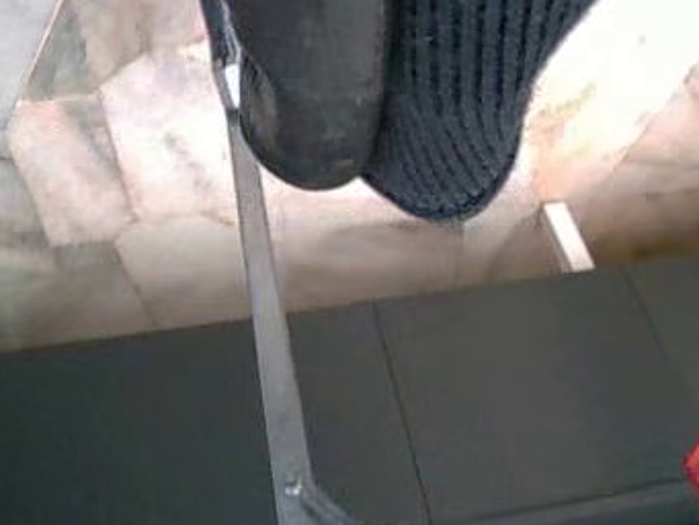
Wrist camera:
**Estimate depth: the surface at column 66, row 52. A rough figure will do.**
Looks like 94 centimetres.

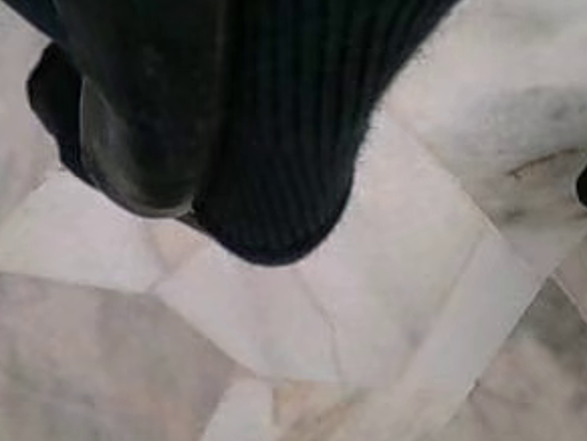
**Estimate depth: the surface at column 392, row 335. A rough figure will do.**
Looks like 93 centimetres.

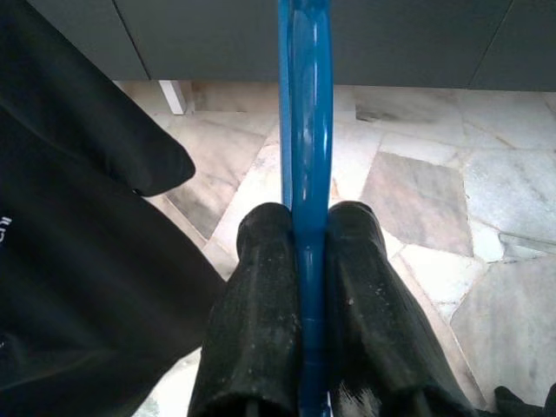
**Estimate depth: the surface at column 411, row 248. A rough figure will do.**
Looks like 79 centimetres.

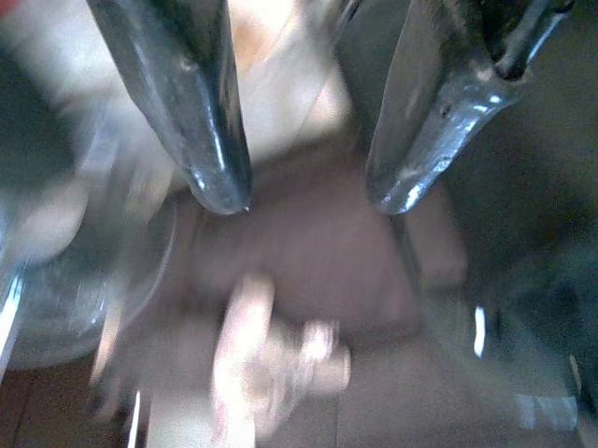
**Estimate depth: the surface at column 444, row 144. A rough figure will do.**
Looks like 7 centimetres.

